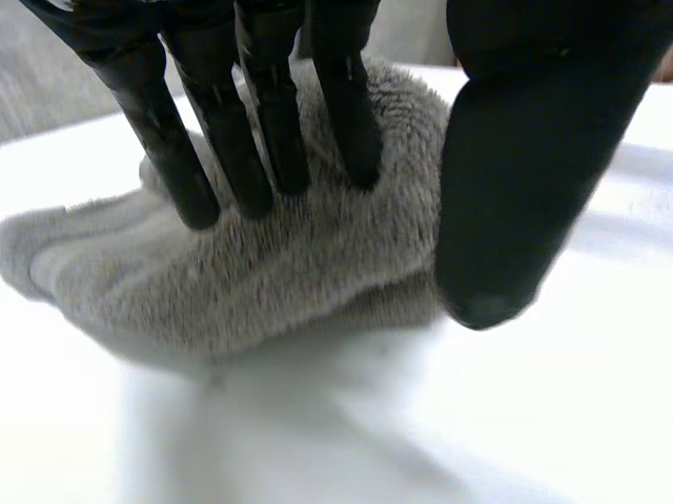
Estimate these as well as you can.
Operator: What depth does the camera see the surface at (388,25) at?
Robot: 43.1 in
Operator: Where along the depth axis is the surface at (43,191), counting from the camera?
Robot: 17.9 in
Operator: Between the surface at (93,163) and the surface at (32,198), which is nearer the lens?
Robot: the surface at (32,198)
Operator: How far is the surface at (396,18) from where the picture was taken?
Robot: 43.6 in
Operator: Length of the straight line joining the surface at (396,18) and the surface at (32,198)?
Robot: 39.8 in
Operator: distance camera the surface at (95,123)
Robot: 27.1 in
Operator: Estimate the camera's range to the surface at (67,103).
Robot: 26.7 in
